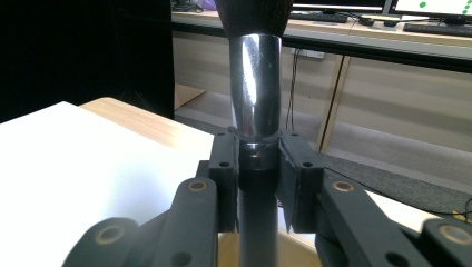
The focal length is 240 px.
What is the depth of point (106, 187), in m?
0.335
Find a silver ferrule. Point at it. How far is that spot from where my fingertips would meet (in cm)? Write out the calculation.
Where the fingertips would meet: at (254, 146), depth ≈ 11.2 cm
Silver ferrule: at (254, 48), depth ≈ 8.0 cm
Forward = object depth − fingertip depth = 8.0 − 11.2 = -3.2 cm
Right of the fingertips ≈ -0.3 cm
Down from the fingertips ≈ -3.5 cm
Total distance = √(forward² + right² + down²) = √((-3.2)² + (-0.3)² + (-3.5)²) = 4.8 cm
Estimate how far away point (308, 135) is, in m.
1.518
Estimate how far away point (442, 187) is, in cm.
129.5
